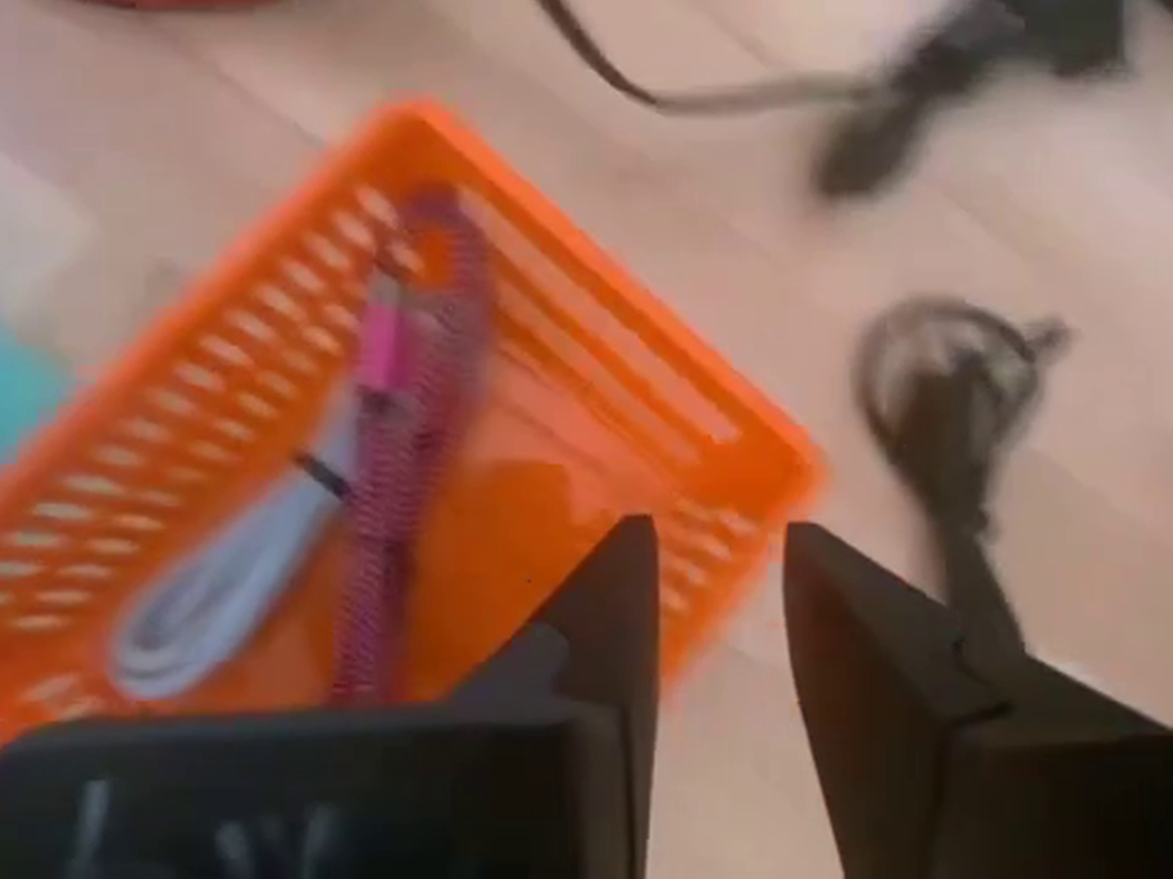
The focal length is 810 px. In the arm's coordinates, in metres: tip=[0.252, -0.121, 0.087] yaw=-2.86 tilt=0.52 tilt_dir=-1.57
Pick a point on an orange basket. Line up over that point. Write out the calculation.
Orange basket: pixel (356, 512)
Spot straight below the gripper: (627, 558)
Error right in the image ~ -0.064 m
Error up in the image ~ 0.010 m
Image right, in the arm's axes = (cos(yaw), sin(yaw)) = (cos(-2.86), sin(-2.86)) = (-0.961, -0.278)
Image up, in the arm's axes = (-sin(yaw), cos(yaw)) = (0.278, -0.961)
Move = error right * image right + error up * image up = -0.064 * (-0.961, -0.278) + 0.010 * (0.278, -0.961) = (0.064, 0.008) m
New position = tip + move = (0.252, -0.121) + (0.064, 0.008) = (0.316, -0.113) m
Length of the move = sqrt(0.064**2 + 0.008**2) = 0.064 m
Lined up already (within 0.02 m)? 0.064 >= 0.02, so no
